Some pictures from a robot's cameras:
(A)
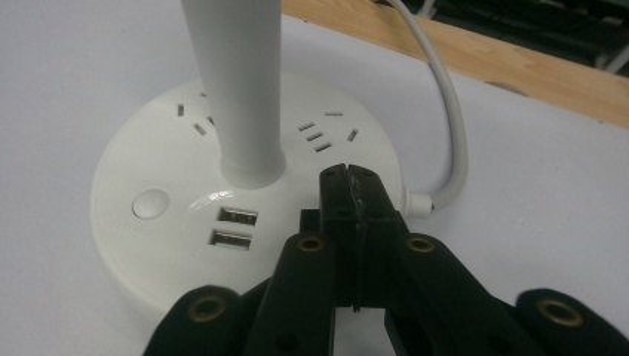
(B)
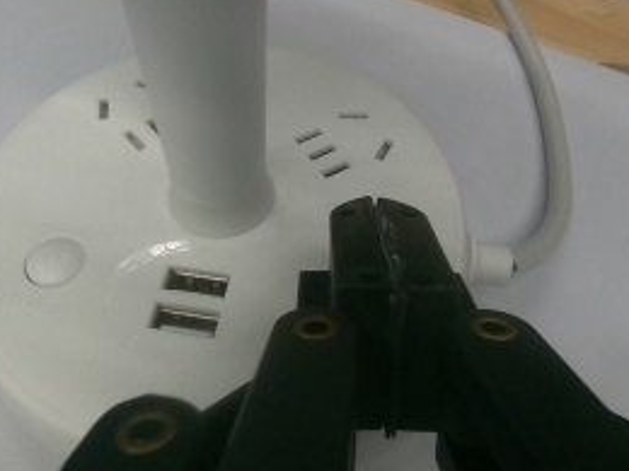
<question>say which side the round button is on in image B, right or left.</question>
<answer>Left</answer>
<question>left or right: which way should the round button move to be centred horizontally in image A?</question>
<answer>Right</answer>
